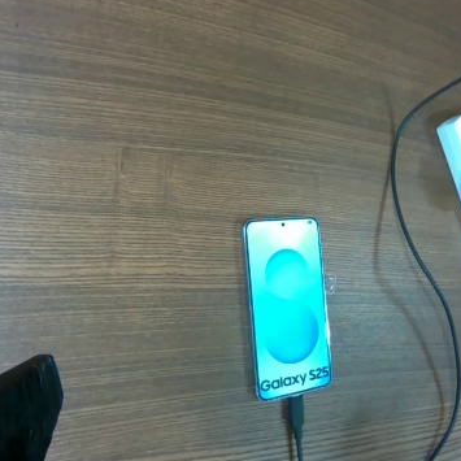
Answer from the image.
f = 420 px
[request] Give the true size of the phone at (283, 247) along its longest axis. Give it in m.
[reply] I make the phone at (283, 247) about 0.145 metres.
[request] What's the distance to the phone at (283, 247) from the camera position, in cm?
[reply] Somewhere near 35.5 centimetres.
